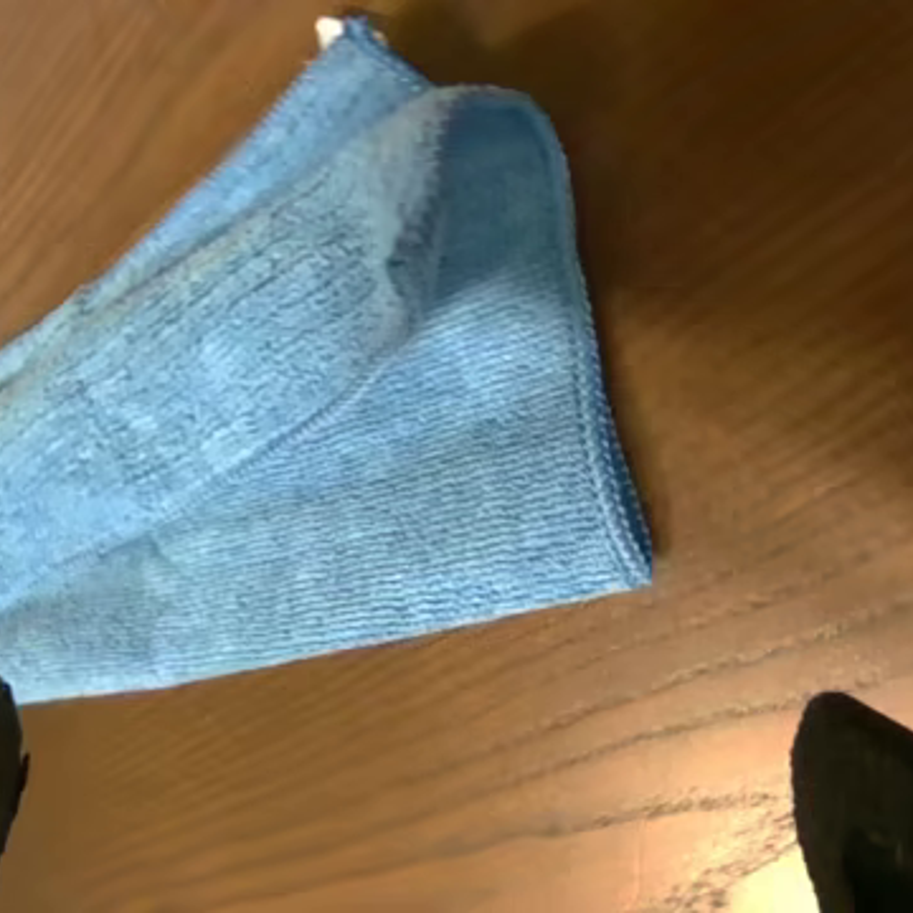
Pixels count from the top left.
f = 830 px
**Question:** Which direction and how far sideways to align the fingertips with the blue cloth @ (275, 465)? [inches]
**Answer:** The left-right offset of the blue cloth with respect to the end effector is 1.3 inches to the left.

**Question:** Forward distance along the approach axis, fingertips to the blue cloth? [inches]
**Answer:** Projected onto the approach axis, the distance from the fingertips to the blue cloth comes to 4.5 inches.

